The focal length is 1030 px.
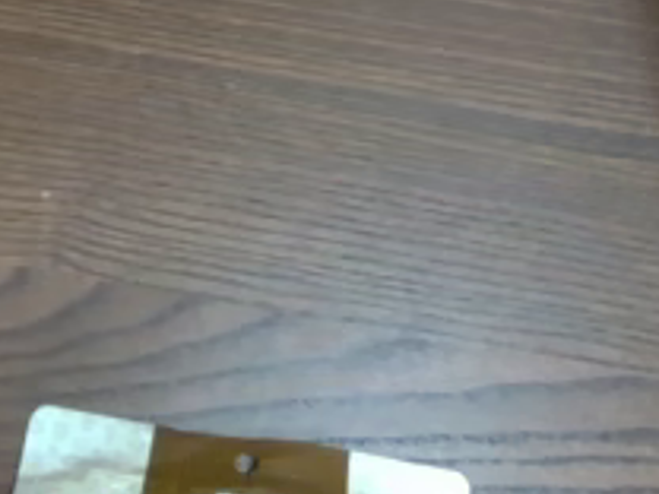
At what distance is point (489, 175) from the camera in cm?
40.6

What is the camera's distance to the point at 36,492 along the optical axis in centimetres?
33.5

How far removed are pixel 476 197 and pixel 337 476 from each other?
0.389 feet

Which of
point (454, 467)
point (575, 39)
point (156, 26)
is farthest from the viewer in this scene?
point (575, 39)

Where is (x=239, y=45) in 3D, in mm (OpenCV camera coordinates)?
(-36, -76, 402)

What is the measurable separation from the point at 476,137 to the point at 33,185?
16.7 centimetres

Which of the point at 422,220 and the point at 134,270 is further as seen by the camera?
the point at 422,220

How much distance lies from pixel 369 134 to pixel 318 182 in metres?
0.027

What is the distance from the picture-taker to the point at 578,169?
0.413 m

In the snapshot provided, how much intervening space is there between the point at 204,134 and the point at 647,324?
17.7cm

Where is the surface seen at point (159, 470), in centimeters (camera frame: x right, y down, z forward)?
(-5.7, 7.5, 34.1)

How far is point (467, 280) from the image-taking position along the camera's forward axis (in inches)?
15.47

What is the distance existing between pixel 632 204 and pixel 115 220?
193 millimetres

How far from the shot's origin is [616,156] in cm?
41.7

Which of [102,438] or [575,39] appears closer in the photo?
[102,438]

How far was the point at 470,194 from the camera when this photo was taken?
40.2 cm

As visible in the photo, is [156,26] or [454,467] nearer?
[454,467]

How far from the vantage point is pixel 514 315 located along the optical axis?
0.393 metres

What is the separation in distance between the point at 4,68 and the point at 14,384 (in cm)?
12.1

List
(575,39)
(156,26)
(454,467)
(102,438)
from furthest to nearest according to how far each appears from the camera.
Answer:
(575,39), (156,26), (454,467), (102,438)

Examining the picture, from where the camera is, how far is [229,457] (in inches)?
13.71

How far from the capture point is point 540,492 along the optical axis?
1.235ft

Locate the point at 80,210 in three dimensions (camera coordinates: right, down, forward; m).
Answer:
(-0.092, -0.014, 0.373)
